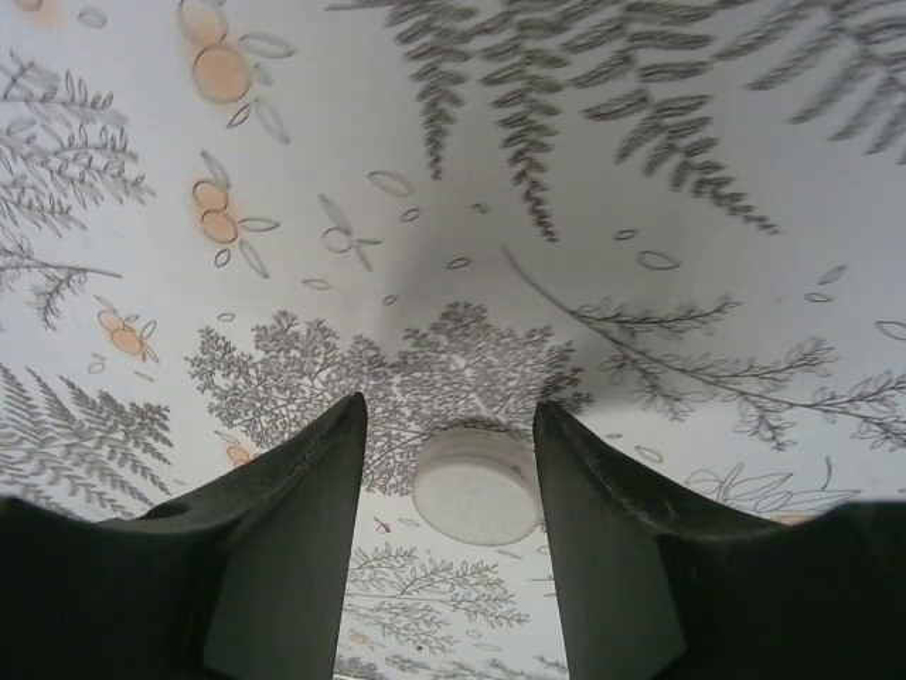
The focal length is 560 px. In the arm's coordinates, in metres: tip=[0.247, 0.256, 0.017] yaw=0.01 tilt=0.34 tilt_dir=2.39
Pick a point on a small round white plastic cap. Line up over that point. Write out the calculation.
Small round white plastic cap: pixel (476, 488)
Spot straight below the gripper: (455, 393)
Error right in the image ≈ 0.009 m
Error up in the image ≈ -0.026 m
Image right, in the arm's axes = (cos(yaw), sin(yaw)) = (cos(0.01), sin(0.01)) = (1.000, 0.010)
Image up, in the arm's axes = (-sin(yaw), cos(yaw)) = (-0.010, 1.000)
Move = error right × image right + error up × image up = 0.009 × (1.000, 0.010) + (-0.026) × (-0.010, 1.000) = (0.009, -0.026) m
Goal = tip + move = (0.247, 0.256) + (0.009, -0.026) = (0.256, 0.230) m
Length of the move = √(0.009² + (-0.026)²) = 0.028 m
Lined up before moving (within 0.02 m)? 0.028 ≥ 0.02, so no
